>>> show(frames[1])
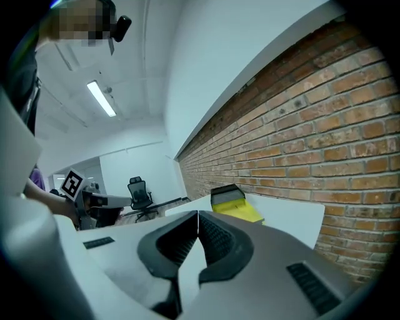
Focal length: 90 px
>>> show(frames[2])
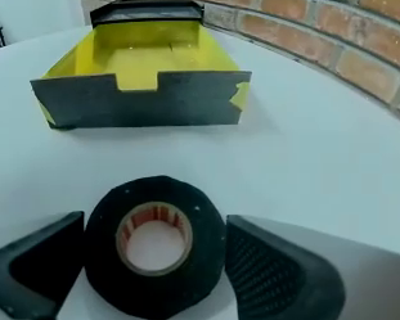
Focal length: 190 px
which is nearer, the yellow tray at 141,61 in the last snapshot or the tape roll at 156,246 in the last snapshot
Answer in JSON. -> {"value": "tape roll"}
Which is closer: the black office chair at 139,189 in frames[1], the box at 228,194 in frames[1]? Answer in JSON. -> {"value": "box"}
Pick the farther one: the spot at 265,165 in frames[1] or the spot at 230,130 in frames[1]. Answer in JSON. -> {"value": "spot at 230,130 in frames[1]"}
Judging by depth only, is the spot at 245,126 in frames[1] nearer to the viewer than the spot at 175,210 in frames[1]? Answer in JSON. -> {"value": true}
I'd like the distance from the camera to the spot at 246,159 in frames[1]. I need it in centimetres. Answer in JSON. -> {"value_cm": 61.9}
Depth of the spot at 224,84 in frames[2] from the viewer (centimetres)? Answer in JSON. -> {"value_cm": 15.0}
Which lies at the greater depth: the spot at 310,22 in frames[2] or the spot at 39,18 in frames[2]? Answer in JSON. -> {"value": "spot at 39,18 in frames[2]"}
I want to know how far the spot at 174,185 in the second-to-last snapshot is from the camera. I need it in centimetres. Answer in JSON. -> {"value_cm": 286.4}
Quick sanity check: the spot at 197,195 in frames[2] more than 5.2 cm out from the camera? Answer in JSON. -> {"value": true}
